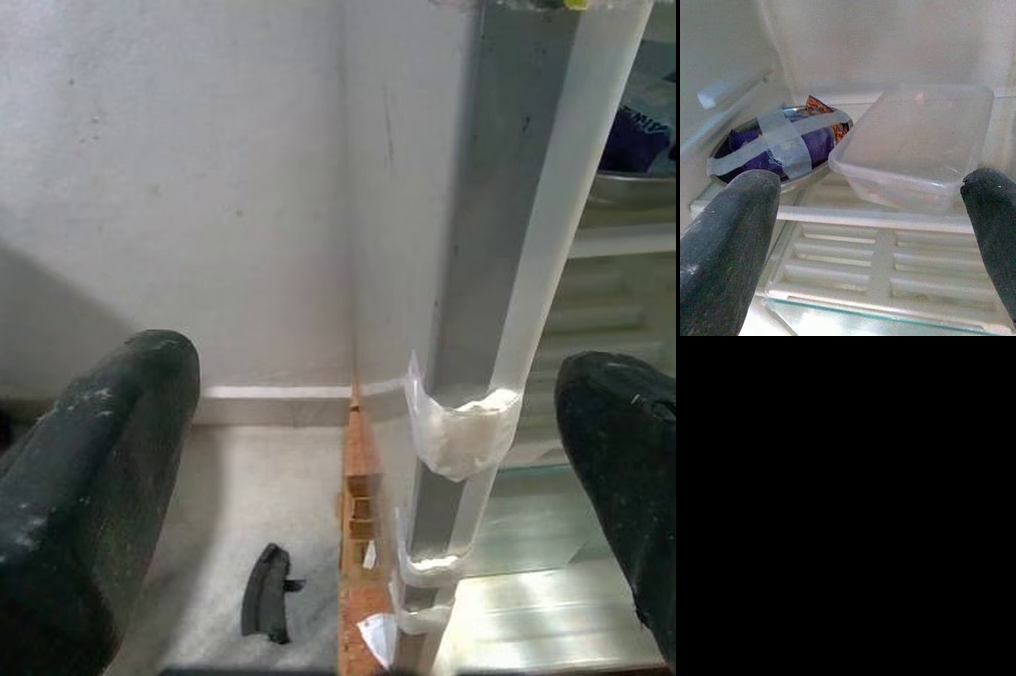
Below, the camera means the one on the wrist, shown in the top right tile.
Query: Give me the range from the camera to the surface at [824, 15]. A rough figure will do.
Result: Close to 15 in.
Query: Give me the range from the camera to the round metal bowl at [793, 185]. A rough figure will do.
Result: Close to 10 in.
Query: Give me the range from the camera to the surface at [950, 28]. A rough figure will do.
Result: Close to 14 in.
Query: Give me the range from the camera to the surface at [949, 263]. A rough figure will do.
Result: Close to 13 in.
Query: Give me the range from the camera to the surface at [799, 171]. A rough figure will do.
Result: Close to 11 in.
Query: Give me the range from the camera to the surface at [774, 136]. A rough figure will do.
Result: Close to 12 in.
